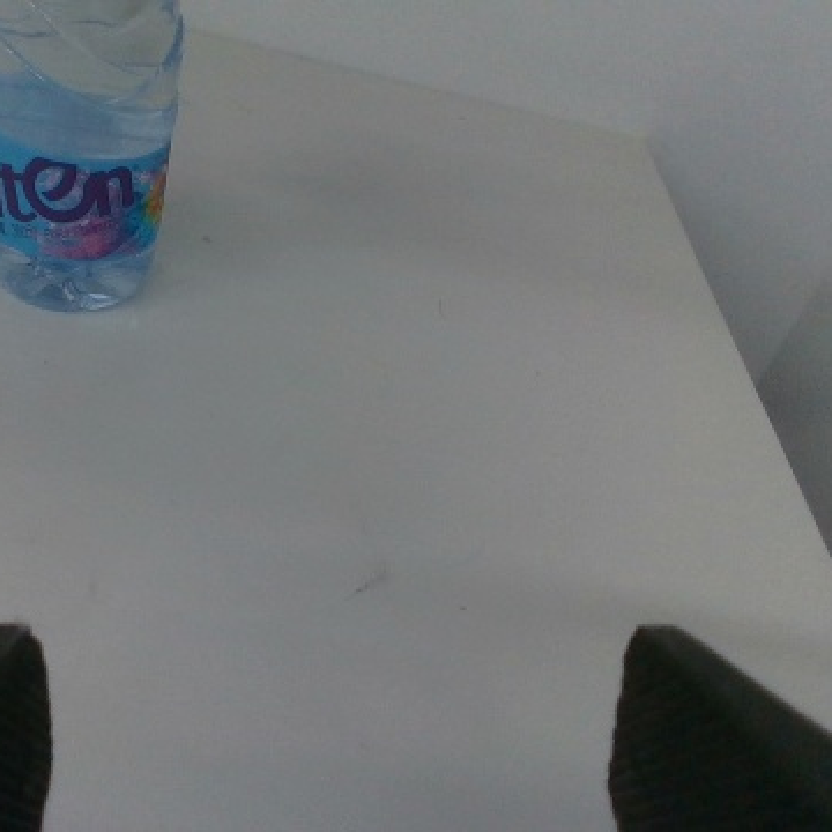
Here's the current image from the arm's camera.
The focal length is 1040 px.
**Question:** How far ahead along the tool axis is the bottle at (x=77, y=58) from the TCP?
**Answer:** That'd be 23.7 cm.

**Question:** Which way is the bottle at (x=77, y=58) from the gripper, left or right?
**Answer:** Left, as far as I can tell.

